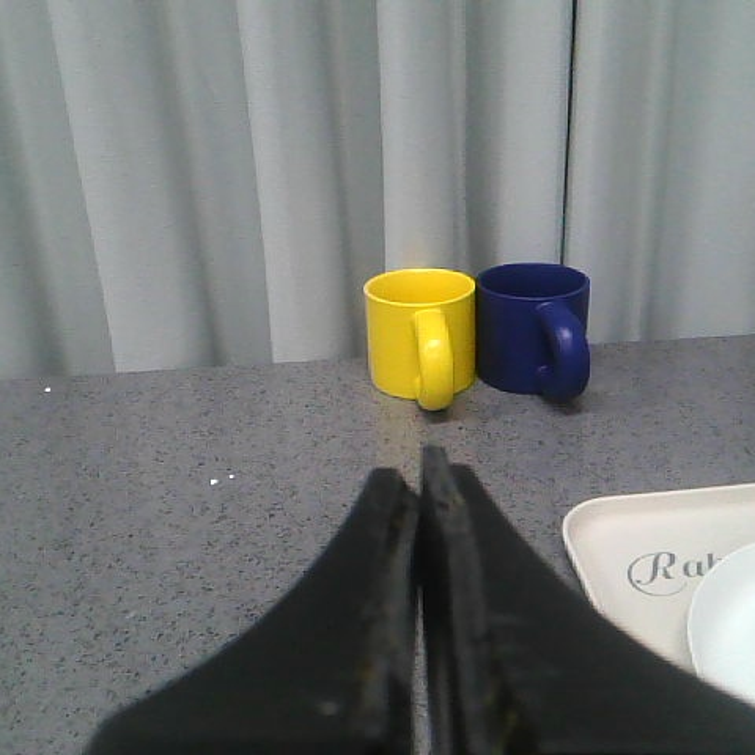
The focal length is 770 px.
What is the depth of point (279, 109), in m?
0.596
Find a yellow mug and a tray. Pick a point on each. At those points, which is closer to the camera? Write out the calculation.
Yellow mug: at (420, 307), depth ≈ 56.9 cm
Tray: at (640, 549), depth ≈ 42.5 cm
Comparison: 42.5 < 56.9
Closer: tray
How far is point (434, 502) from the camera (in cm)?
10.6
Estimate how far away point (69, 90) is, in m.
0.583
